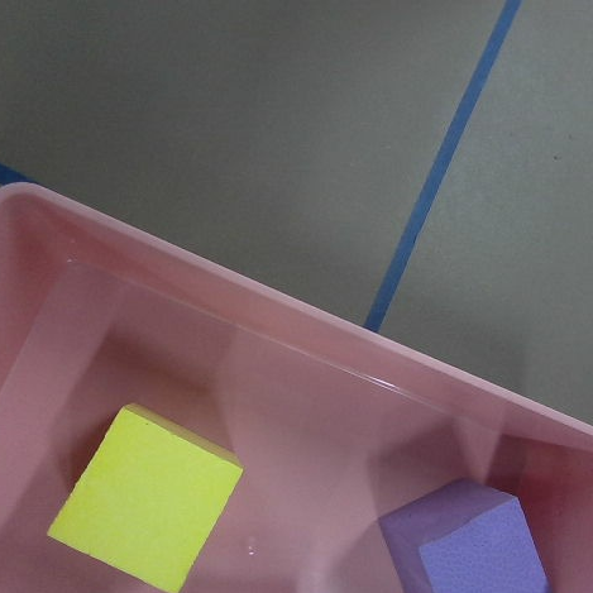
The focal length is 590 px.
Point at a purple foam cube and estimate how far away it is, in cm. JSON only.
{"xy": [460, 544], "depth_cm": 30.2}
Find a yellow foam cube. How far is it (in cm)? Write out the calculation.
Pixel: (146, 502)
Edge pixels: (88, 466), (210, 532)
Size in pixels = sqrt((210 - 88)**2 + (532 - 466)**2) = 139 px
Actual size ~ 6.1 cm
Distance = focal length * actual size / size in pixels = 590 * 6.1 / 139 = 25.9 cm
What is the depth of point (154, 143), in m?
0.340
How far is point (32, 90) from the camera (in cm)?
32.5
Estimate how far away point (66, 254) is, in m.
0.308
